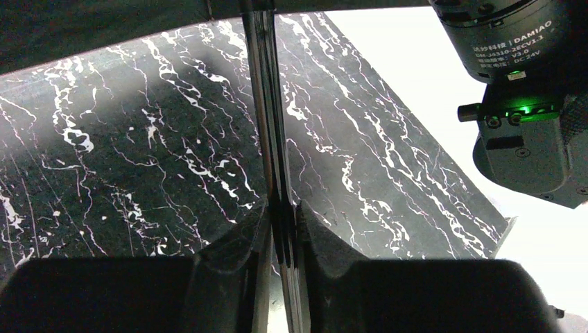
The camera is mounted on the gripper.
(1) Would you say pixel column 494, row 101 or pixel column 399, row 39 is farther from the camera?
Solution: Pixel column 399, row 39 is the more distant one.
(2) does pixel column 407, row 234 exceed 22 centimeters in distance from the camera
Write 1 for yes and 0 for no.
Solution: 1
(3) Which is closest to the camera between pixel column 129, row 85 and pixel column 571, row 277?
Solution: That's pixel column 129, row 85.
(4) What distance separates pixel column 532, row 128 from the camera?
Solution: 16.0 centimeters, roughly.
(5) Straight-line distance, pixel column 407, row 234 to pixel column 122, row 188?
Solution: My estimate is 43.2 centimeters.
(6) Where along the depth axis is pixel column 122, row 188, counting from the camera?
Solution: I'd say 37.6 centimeters.
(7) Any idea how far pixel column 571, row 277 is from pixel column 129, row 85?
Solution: About 86.8 centimeters.
